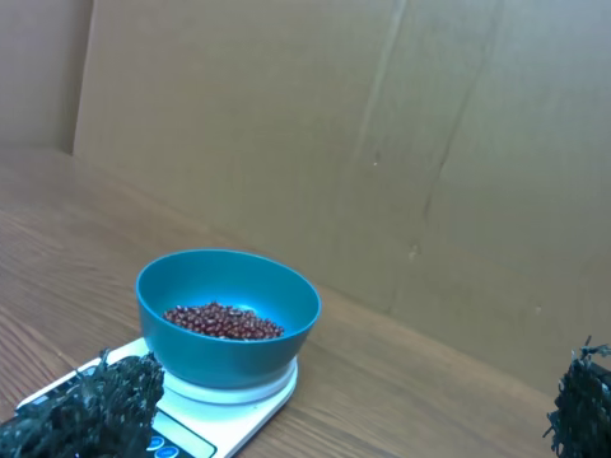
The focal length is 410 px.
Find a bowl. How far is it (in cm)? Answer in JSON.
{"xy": [194, 277], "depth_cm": 44.0}
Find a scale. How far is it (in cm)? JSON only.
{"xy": [208, 419], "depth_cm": 34.0}
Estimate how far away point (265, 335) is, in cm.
42.5
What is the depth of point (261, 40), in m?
0.680
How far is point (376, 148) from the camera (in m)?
0.624
